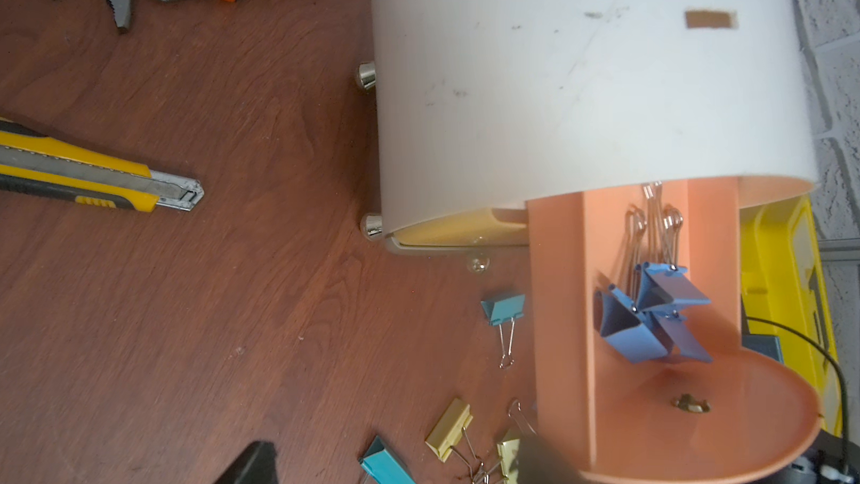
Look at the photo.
1. How far do I shift left or right to line up with the yellow-and-black utility knife?
a) 19cm to the right
b) 19cm to the left
b) 19cm to the left
2. If I'm looking through this camera, how far away is the yellow-and-black utility knife?
a) 8cm
b) 13cm
c) 33cm
d) 21cm
d) 21cm
3. Find how much the yellow-and-black utility knife is above or below the end effector axis, per the wrist camera.
a) 3cm down
b) 3cm up
b) 3cm up
